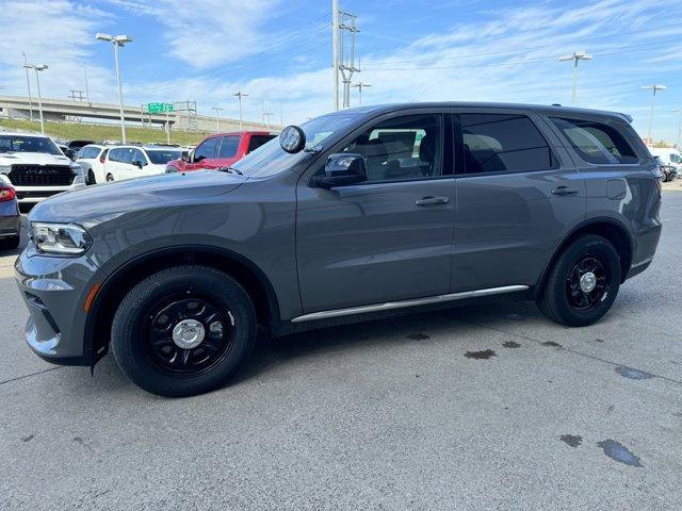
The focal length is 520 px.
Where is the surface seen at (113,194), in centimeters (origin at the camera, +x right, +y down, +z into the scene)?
(-131, -35, 299)

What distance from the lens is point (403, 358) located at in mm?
3738

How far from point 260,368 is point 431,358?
1213mm

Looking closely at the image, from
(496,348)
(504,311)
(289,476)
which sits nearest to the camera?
(289,476)

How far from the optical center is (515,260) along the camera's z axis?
3.97 meters

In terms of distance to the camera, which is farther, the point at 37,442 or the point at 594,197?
the point at 594,197

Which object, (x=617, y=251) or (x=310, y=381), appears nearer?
(x=310, y=381)

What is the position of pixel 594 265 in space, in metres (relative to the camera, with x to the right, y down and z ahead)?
(2.12, 0.08, 4.37)

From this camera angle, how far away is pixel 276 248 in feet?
10.4

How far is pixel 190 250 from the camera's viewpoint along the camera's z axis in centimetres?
300

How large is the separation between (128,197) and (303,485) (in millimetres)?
1812

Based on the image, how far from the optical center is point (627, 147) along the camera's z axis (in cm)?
452

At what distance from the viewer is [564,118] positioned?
426cm

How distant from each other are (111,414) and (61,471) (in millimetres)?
527

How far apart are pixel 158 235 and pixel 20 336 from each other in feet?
7.06

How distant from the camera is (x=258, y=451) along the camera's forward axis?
2607 millimetres

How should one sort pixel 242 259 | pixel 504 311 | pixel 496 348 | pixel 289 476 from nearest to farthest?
pixel 289 476 → pixel 242 259 → pixel 496 348 → pixel 504 311

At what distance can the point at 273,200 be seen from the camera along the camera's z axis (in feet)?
10.4

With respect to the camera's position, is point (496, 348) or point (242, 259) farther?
point (496, 348)

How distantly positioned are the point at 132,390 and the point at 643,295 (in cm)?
502

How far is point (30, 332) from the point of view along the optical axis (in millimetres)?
3154

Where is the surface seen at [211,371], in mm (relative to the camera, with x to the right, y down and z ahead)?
(-789, 705, 3176)

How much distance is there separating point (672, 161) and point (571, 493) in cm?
4370
